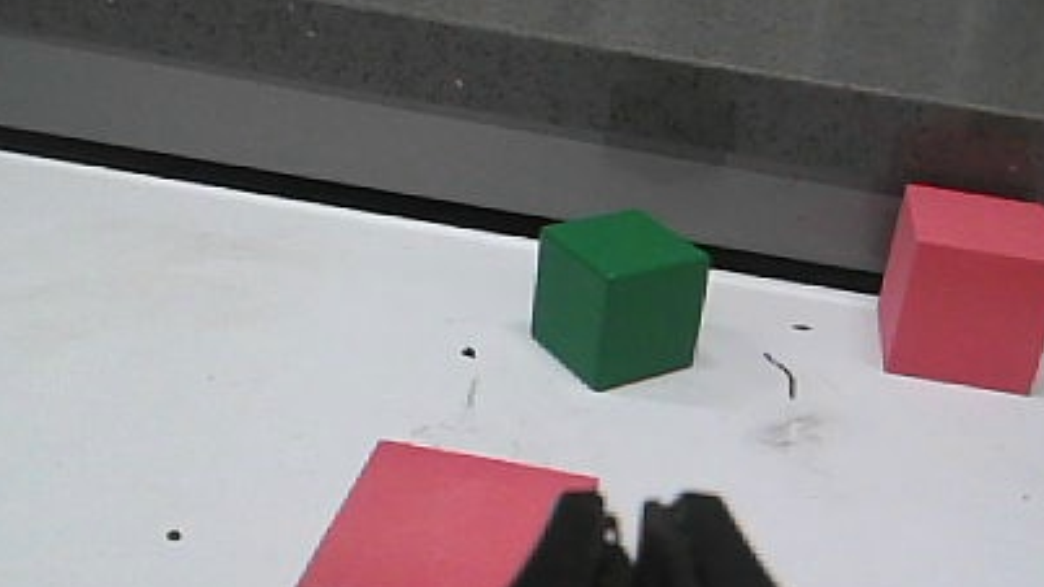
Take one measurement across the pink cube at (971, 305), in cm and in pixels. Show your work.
Actual size ≈ 8.1 cm
Opposite edges: (959, 383), (989, 196)
Size in the image = sqrt((989 - 959)^2 + (383 - 196)^2) = 189 px
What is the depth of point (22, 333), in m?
0.465
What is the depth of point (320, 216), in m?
0.581
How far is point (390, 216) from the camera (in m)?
0.590
